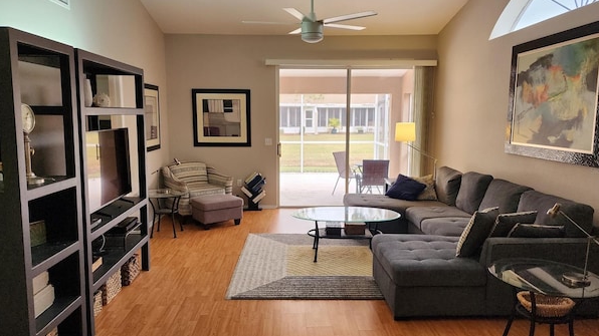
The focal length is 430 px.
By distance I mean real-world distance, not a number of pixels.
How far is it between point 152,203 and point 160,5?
8.65ft

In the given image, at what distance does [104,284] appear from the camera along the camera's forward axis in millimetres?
3387

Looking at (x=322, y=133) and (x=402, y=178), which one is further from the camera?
(x=322, y=133)

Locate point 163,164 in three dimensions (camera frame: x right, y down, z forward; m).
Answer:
(-2.04, -0.05, 6.44)

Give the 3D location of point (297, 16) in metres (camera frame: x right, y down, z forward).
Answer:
(-0.01, -1.42, 4.02)

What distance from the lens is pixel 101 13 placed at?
14.3 ft

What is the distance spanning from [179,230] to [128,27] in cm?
261

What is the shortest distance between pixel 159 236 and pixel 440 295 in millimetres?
3649

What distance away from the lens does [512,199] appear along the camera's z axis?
13.3 feet

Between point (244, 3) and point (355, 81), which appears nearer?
point (244, 3)

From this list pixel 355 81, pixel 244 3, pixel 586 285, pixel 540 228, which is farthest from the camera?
pixel 355 81

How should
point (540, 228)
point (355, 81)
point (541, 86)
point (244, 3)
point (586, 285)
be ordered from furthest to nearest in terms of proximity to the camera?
point (355, 81), point (244, 3), point (541, 86), point (540, 228), point (586, 285)

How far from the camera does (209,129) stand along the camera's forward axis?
22.5 feet

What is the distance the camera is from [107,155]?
3500mm

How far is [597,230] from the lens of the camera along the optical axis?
3.25 m

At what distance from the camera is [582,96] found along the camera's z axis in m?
3.48

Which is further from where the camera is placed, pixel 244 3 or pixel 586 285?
pixel 244 3

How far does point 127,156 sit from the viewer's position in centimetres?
392

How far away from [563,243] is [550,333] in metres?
0.64

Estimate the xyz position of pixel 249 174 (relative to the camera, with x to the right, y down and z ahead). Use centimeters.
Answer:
(-81, 10, 695)

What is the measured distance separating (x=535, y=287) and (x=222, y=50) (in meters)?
5.56

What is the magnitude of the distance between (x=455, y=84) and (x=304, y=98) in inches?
91.2

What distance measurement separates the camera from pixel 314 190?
7372 mm
